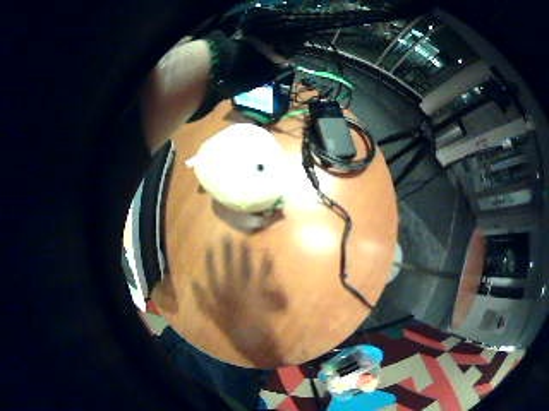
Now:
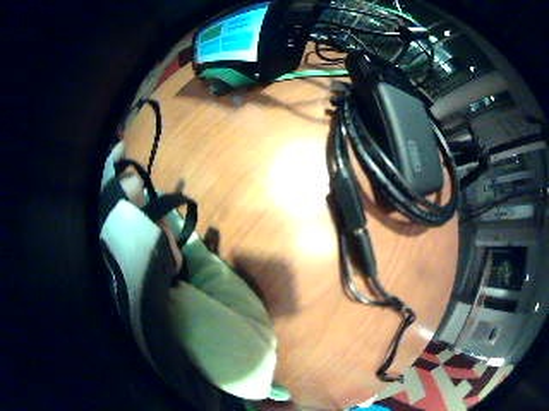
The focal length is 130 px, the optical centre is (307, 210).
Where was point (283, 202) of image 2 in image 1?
[287, 164]
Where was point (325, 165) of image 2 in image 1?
[300, 153]
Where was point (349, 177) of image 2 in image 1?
[306, 154]
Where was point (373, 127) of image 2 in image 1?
[318, 137]
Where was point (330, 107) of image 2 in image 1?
[302, 130]
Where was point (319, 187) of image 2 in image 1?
[298, 159]
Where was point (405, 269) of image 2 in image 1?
[341, 192]
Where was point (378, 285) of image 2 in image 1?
[323, 191]
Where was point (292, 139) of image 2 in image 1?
[289, 145]
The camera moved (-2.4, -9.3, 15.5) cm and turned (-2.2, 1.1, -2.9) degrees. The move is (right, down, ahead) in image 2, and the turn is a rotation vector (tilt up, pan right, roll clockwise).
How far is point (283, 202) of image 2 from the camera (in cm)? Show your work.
Match in image 1: (287, 164)
Lens distortion: small
Corrected for the turn = (287, 164) rotated by (2.2, -1.1, 2.9) degrees = (287, 157)
Parallax in y = 157 - 202 = -45 px
Pixels from centre = 157 - 210 = -53 px
Depth = (focal length * move down - pixels from centre * move ahead) / parallax = (130 * (-9.3) - (-53) * 15.5) / (-45) = (-1209 - (-821.5)) / (-45) = -387.5 / (-45) = 8.6 cm
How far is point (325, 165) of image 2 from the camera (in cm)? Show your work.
Match in image 1: (300, 153)
Lens distortion: small
Corrected for the turn = (300, 153) rotated by (2.2, -1.1, 2.9) degrees = (300, 147)
Parallax in x = 300 - 325 = -25 px
Pixels from centre = 300 - 307 = -7 px
Depth = (focal length * move right - pixels from centre * move ahead) / parallax = (130 * (-2.4) - (-7) * 15.5) / (-25) = (-312 - (-108.5)) / (-25) = -203.5 / (-25) = 8.1 cm
